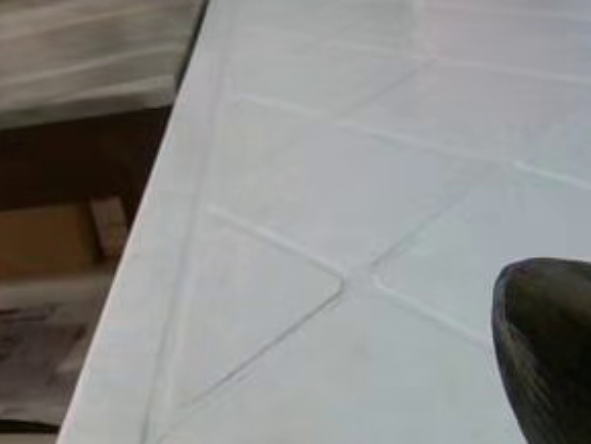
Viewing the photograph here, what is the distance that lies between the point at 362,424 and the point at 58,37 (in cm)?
60.2

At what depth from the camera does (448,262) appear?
0.318 meters

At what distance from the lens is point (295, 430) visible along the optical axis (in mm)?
243

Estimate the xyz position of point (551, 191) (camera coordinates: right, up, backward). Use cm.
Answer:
(10.4, 1.3, -36.0)

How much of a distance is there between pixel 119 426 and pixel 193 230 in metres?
0.132

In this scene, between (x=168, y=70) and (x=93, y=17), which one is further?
(x=93, y=17)

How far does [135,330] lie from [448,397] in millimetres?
114

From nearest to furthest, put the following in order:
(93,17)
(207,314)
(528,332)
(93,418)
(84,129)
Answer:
1. (528,332)
2. (93,418)
3. (207,314)
4. (84,129)
5. (93,17)

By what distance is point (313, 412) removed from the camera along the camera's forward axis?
250 millimetres

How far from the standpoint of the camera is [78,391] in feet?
0.882

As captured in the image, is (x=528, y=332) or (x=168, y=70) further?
(x=168, y=70)

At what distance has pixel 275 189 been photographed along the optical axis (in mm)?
396

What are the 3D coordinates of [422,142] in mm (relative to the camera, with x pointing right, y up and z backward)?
(61, 40, -425)

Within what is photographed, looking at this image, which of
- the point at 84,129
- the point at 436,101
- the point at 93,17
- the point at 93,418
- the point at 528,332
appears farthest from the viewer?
the point at 93,17

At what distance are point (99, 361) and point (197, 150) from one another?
195 millimetres

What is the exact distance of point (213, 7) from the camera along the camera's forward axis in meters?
0.783

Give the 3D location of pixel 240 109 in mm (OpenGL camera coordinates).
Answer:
(-35, 69, -510)

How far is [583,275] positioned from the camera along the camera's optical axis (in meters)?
0.097

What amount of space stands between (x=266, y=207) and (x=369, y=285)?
3.35 inches

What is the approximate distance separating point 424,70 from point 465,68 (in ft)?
0.079

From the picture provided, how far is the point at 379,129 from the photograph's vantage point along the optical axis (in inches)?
17.60

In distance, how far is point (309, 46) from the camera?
2.006ft

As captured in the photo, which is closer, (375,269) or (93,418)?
(93,418)
